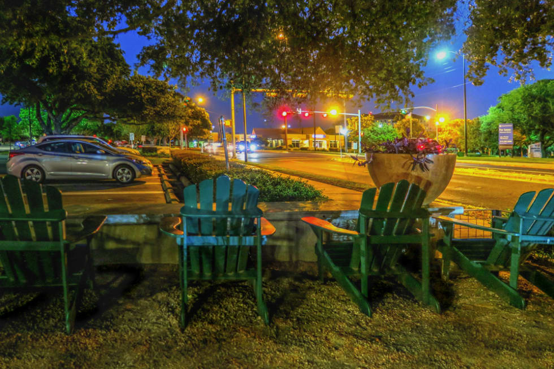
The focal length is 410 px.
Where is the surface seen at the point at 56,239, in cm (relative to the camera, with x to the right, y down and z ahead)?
(-172, 43, 323)

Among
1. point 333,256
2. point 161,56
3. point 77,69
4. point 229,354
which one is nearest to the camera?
point 229,354

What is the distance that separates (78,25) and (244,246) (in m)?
6.23

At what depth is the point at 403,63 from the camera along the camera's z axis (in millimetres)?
6406

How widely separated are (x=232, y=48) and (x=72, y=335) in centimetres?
533

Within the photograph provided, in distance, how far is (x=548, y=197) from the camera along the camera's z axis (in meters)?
3.57

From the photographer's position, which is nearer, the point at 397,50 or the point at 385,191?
the point at 385,191

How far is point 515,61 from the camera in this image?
7.24m

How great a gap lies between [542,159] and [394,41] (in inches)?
1259

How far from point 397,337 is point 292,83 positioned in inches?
213

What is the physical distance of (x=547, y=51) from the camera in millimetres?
6922

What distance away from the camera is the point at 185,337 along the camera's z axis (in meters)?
2.99

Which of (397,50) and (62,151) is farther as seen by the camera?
(62,151)

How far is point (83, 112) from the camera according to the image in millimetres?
33656

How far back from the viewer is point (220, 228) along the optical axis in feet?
11.1

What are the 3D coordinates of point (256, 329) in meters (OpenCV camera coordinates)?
(-0.16, 1.10, 3.13)

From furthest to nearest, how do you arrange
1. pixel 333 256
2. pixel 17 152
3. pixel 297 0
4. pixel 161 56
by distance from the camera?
1. pixel 17 152
2. pixel 161 56
3. pixel 297 0
4. pixel 333 256

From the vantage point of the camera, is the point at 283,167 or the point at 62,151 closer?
the point at 62,151

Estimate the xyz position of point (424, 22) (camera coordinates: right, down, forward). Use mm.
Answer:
(2052, -2252, 5766)

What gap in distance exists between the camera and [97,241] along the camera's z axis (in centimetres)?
455

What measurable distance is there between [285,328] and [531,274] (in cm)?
242

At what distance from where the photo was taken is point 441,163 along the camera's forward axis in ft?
17.5

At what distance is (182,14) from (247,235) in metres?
5.11
